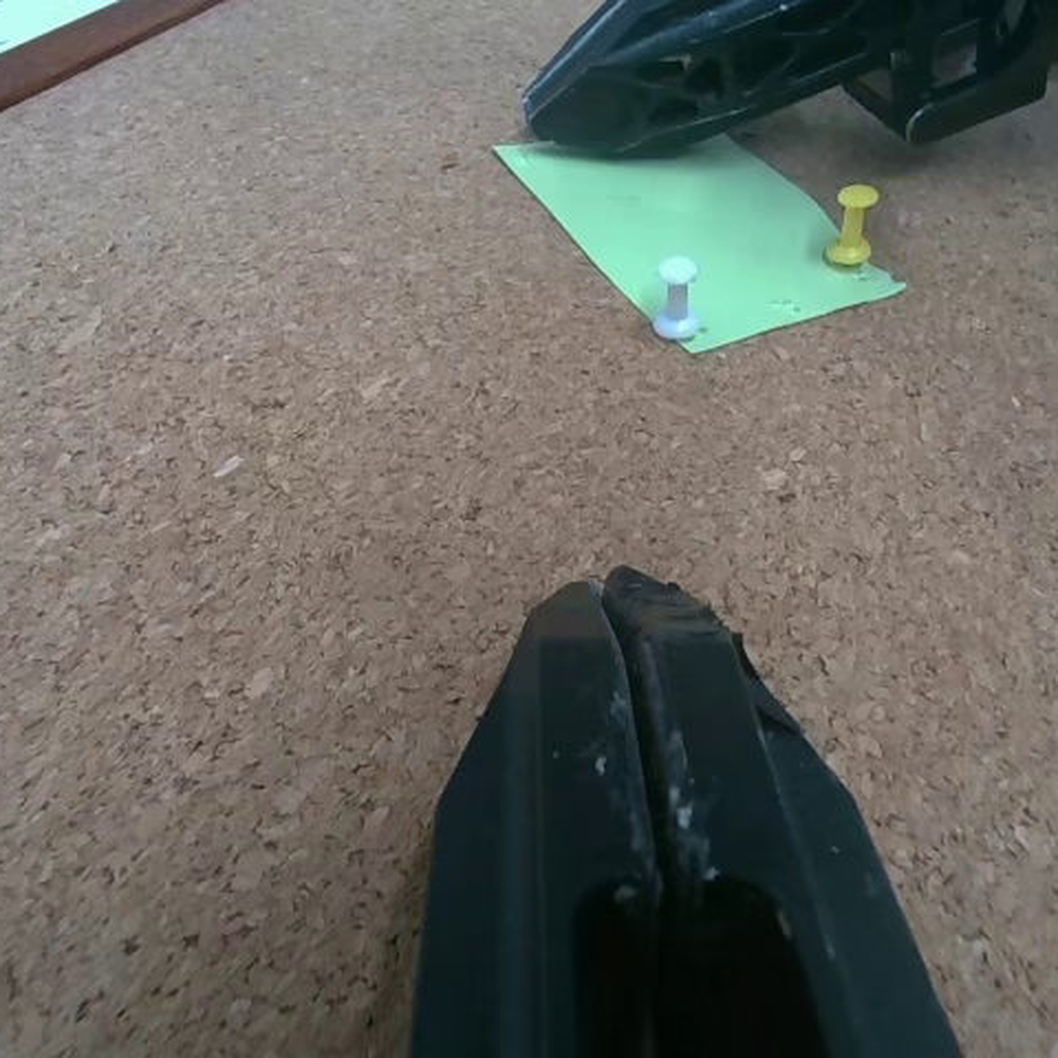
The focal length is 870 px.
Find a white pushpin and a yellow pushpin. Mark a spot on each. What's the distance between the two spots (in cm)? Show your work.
White pushpin: at (679, 298), depth ~ 14.0 cm
Yellow pushpin: at (856, 221), depth ~ 15.6 cm
Offset in the image plane ~ 4.0 cm
Depth offset = 15.6 - 14.0 = 1.6 cm
Total distance = sqrt(offset in the image plane**2 + depth offset**2) = sqrt(4.0**2 + 1.6**2) = 4.3 cm
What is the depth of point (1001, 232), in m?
0.175
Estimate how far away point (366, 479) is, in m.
0.122
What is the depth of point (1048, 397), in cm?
14.2
